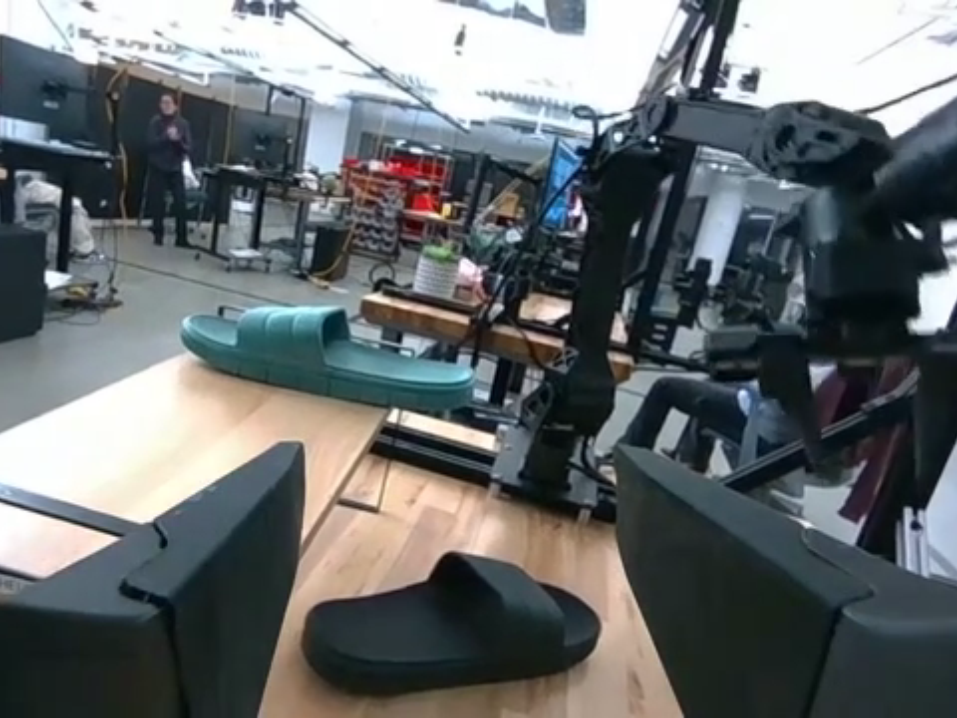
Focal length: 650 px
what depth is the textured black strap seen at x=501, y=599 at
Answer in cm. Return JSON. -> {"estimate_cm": 48}
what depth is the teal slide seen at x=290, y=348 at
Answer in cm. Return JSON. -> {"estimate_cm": 56}
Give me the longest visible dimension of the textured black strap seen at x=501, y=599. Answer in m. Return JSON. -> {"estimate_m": 0.11}
